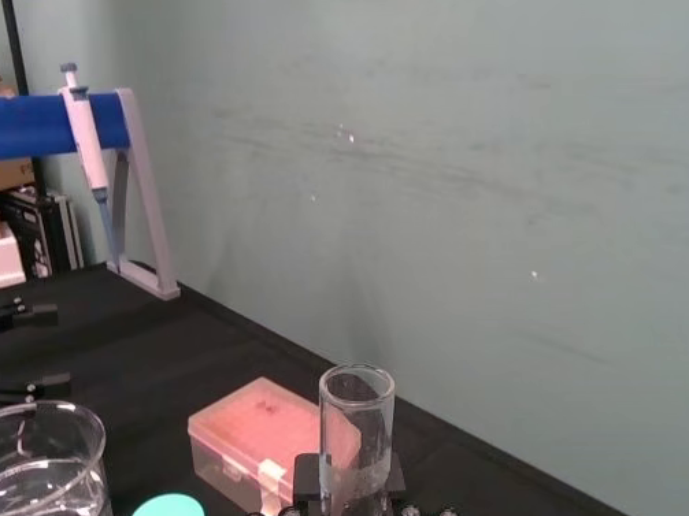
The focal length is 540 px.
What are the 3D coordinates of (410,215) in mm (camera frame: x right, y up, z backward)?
(98, 63, -823)

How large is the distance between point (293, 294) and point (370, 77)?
444 millimetres

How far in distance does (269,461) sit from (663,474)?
544 mm

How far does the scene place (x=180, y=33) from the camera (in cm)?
109.4

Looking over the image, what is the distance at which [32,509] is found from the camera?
24.1 centimetres

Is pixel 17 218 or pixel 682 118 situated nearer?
pixel 682 118

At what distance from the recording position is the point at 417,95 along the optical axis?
76.5 cm

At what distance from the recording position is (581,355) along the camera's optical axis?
2.286 feet

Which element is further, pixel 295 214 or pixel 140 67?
pixel 140 67

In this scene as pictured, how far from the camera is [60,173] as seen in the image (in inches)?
67.21

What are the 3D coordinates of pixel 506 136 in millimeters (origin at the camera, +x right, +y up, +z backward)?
(202, 153, -694)

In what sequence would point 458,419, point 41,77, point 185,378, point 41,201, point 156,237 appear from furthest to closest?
1. point 41,77
2. point 41,201
3. point 458,419
4. point 156,237
5. point 185,378

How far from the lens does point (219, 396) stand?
0.528 meters

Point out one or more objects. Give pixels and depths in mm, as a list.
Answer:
- blue bar (8, 129): 584 mm
- test tube (358, 442): 138 mm

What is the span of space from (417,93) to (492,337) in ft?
1.180

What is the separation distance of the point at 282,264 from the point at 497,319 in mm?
452

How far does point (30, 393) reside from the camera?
1.188 feet

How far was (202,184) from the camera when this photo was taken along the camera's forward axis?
1.177 m
